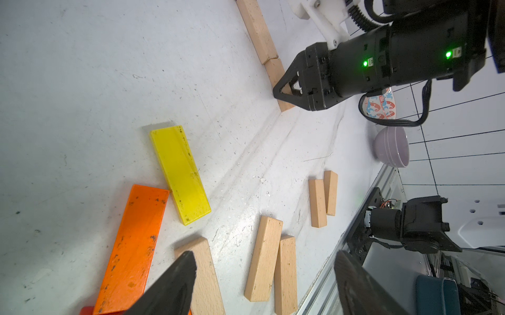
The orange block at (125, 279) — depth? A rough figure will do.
Approximately 137 mm.
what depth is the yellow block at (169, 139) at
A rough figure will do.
Approximately 168 mm.
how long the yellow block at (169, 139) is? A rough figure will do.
Approximately 88 mm.
